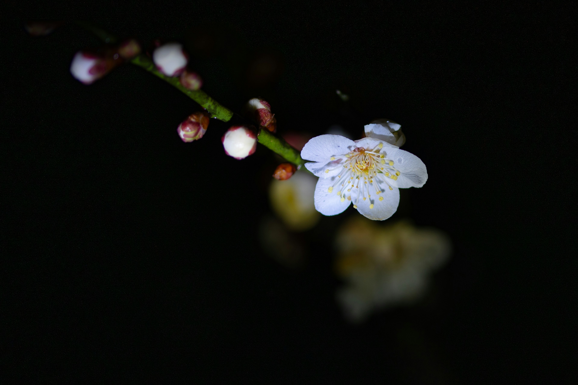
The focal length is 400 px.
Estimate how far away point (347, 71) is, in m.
0.12
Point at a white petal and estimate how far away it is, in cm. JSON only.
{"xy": [326, 147], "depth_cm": 8.5}
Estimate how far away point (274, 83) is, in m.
0.12
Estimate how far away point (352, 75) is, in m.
0.12
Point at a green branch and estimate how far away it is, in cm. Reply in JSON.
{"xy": [202, 99], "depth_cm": 7.3}
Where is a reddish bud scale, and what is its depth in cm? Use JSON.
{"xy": [193, 127], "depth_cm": 7.3}
